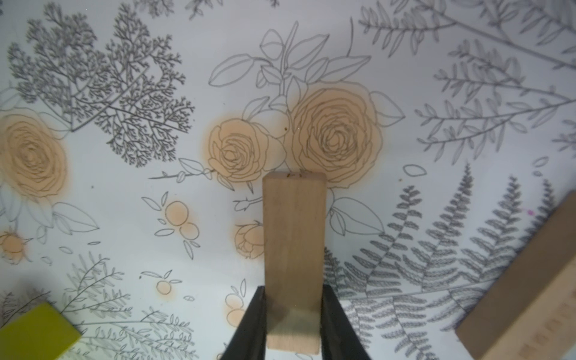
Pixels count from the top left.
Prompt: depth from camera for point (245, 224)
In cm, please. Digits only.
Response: 9.7

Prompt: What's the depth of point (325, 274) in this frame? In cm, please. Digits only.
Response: 9.9

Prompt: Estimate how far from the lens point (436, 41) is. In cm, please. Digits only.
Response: 7.5

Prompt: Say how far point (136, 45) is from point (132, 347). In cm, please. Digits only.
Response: 15.5

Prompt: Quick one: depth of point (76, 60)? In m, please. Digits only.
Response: 0.089

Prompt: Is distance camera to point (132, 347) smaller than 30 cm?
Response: Yes

